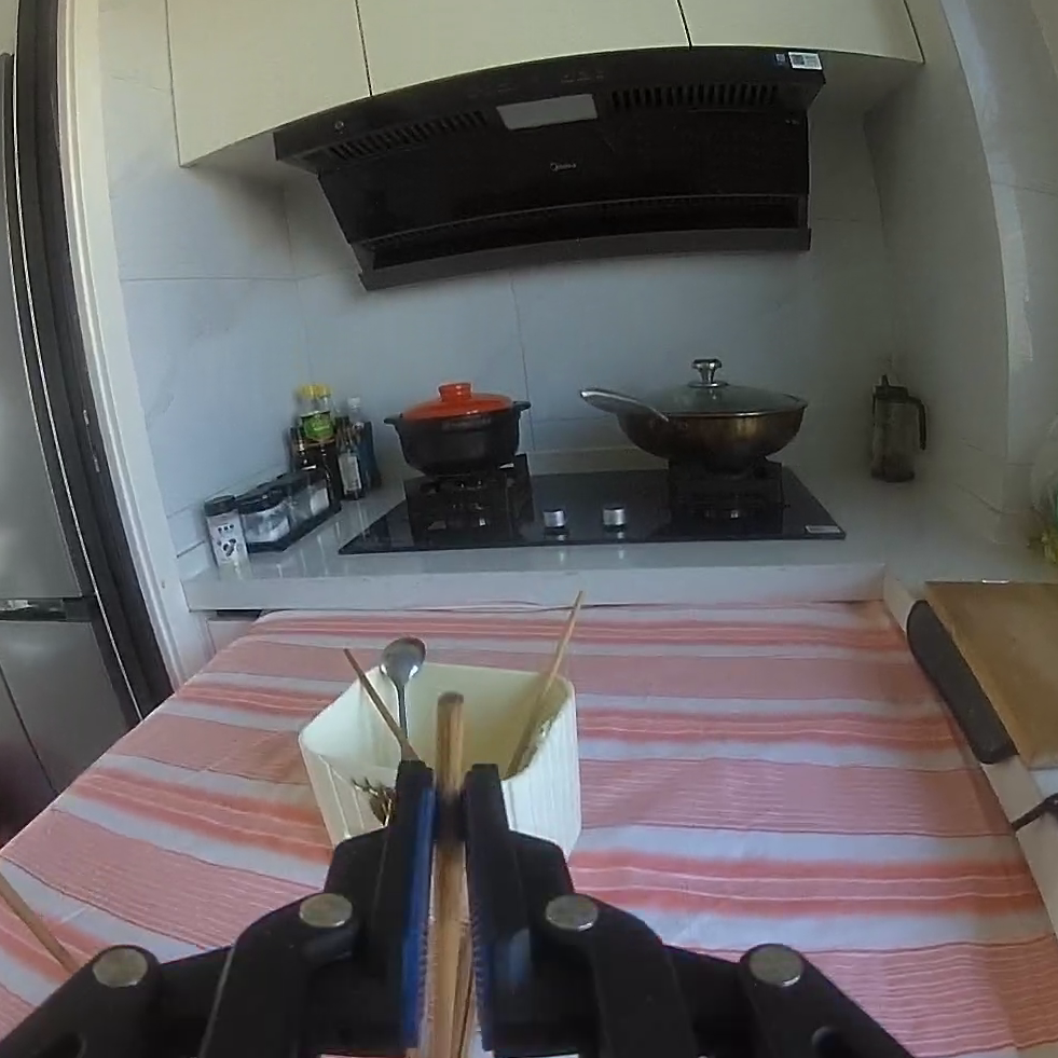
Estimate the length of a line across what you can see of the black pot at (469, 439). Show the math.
True span ≈ 19.9 cm
Opposite edges: (402, 447), (519, 433)
Span in the image = sqrt((519 - 402)^2 + (447 - 433)^2) = 118 px
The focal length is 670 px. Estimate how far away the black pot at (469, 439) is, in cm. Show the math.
Depth = focal length * true span / span in the image = 670 * 19.9 / 118 = 113.0 cm
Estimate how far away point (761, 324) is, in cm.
110.5
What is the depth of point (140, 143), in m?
0.824
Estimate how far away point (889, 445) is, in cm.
100.7
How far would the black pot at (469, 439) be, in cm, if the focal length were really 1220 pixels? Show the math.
Depth = focal length * true span / span in the image = 1220 * 19.9 / 118 = 205.7 cm
